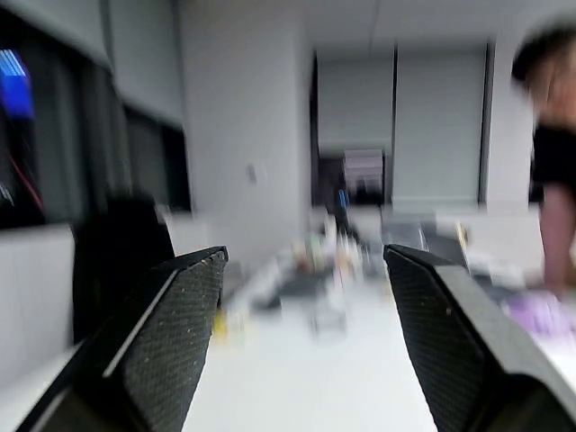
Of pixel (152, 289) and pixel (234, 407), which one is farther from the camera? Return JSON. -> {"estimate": "pixel (234, 407)"}
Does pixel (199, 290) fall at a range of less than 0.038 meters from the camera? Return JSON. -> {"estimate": false}
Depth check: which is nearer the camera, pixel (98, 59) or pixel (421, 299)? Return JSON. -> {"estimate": "pixel (421, 299)"}
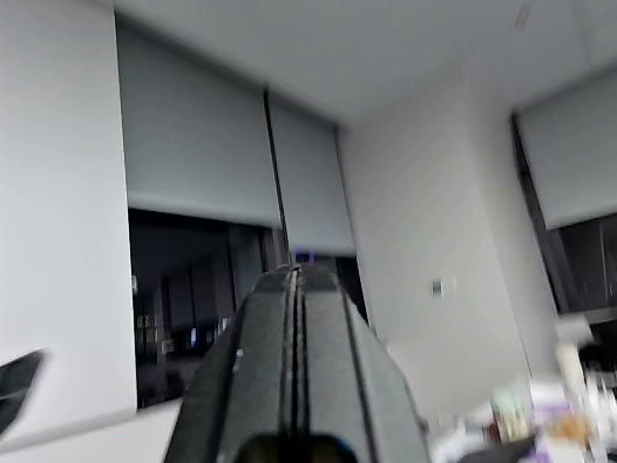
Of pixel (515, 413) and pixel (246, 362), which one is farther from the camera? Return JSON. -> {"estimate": "pixel (515, 413)"}
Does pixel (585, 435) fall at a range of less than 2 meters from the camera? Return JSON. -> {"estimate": true}
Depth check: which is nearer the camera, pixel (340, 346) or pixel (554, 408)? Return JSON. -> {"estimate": "pixel (340, 346)"}
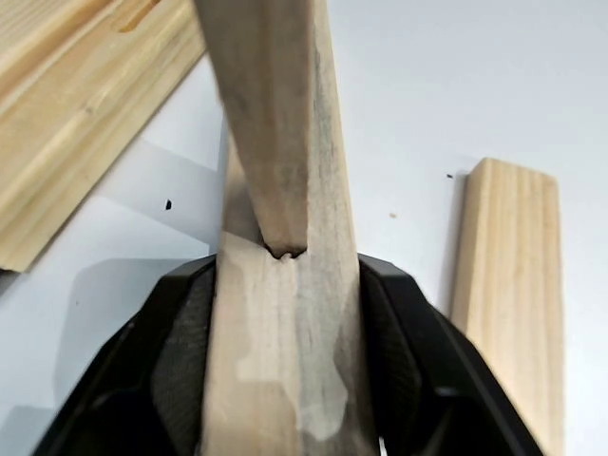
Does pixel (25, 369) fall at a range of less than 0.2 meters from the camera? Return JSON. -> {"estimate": true}
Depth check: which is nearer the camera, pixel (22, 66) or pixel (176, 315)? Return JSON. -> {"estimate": "pixel (176, 315)"}
